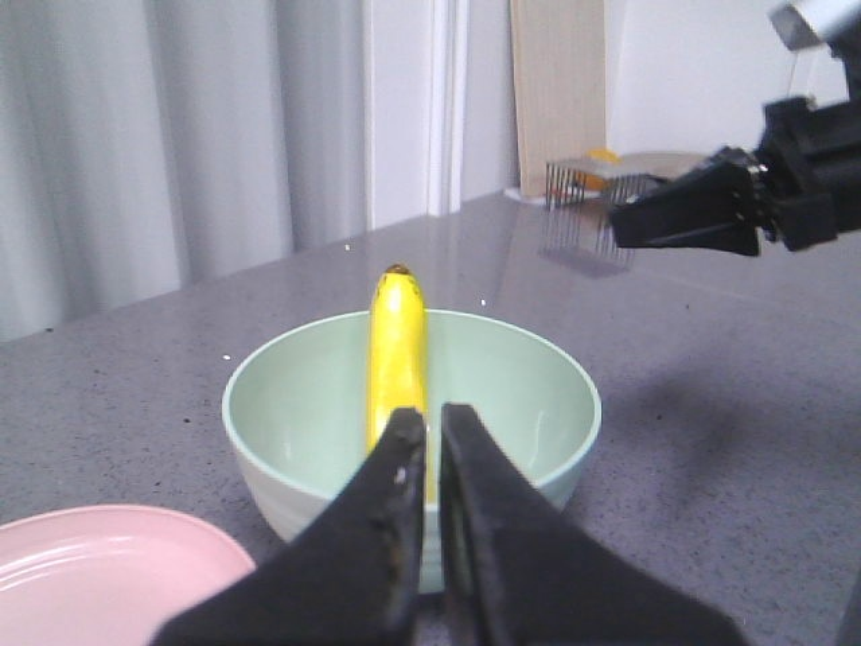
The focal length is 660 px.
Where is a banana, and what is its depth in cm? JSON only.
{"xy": [397, 349], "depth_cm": 41.1}
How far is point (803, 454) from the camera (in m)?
0.490
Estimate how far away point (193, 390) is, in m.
0.514
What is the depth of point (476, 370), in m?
0.435
